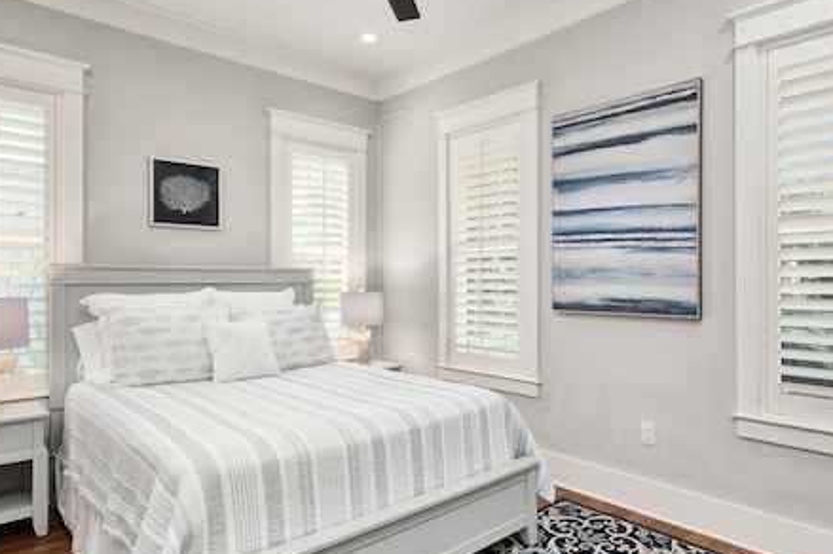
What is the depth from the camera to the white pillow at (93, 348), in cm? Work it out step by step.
Edge pixels: (81, 324), (96, 384)
True size across the view ≈ 33.6 cm
Size in the image = √((96 − 81)² + (384 − 324)²) = 62 px
Focal length ≈ 580 px
Distance = focal length × true size / size in the image = 580 × 33.6 / 62 = 314.3 cm
